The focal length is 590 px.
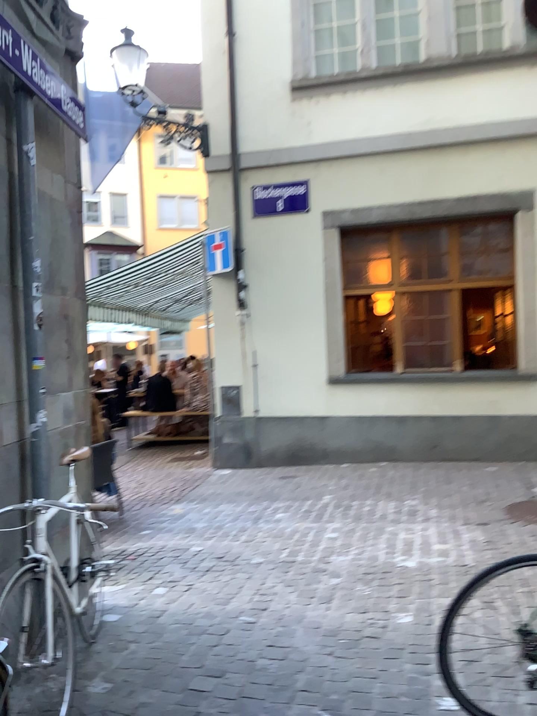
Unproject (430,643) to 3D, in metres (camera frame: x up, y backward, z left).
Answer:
(-1.38, -2.80, -0.77)

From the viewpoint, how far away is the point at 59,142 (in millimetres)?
3211

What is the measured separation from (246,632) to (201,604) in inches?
18.1

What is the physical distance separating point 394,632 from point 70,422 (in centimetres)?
197

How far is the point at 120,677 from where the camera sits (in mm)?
2588

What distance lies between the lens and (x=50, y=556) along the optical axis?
224cm

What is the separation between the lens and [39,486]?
2832 mm

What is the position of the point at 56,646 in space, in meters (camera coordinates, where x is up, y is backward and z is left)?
(-1.05, -2.12, 0.75)

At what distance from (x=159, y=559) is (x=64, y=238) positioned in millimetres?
2349

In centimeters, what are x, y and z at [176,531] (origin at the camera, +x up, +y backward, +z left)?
(-152, -498, 76)

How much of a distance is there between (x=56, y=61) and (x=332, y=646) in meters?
3.35

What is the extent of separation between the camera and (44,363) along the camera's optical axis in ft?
10.0

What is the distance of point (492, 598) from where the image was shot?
319 cm

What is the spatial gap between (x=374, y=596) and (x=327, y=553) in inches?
33.0

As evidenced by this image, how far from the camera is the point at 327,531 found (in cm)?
472

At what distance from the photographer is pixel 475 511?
497 centimetres

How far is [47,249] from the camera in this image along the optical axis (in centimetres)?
307
